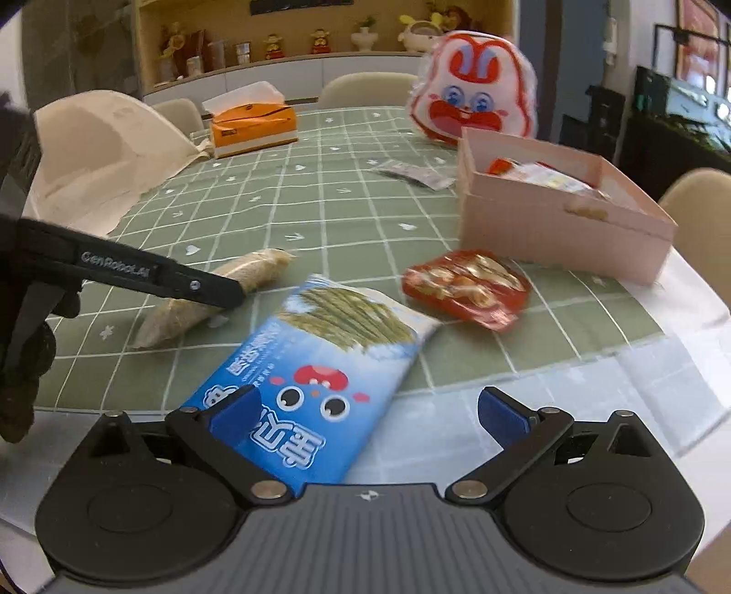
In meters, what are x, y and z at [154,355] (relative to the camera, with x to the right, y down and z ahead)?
(-0.142, 0.031, 0.190)

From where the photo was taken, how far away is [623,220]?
0.706 ft

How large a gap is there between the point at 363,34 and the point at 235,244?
1.539 metres

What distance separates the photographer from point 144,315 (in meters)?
0.219

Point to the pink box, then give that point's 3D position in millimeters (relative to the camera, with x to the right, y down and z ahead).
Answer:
(562, 229), at (154, -63, 237)

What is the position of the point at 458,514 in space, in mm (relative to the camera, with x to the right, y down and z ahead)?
(15, 35, 49)

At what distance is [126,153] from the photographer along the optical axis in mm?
461

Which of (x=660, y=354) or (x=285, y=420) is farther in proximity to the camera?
(x=660, y=354)

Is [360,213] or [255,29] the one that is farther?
[255,29]

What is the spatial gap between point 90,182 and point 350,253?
1.792 feet

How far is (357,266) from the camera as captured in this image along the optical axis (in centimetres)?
25.8

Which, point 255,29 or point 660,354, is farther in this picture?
point 255,29

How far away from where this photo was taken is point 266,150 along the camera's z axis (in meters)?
0.536

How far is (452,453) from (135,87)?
186.5cm

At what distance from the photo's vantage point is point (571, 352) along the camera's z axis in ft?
0.623

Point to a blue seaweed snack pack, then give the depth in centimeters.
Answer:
[320, 370], 15.7 centimeters

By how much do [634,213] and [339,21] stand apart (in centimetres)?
165.9

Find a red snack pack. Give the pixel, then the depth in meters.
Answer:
[466, 288], 0.207 meters

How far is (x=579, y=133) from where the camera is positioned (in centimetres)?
177.8

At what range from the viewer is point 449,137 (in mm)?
511
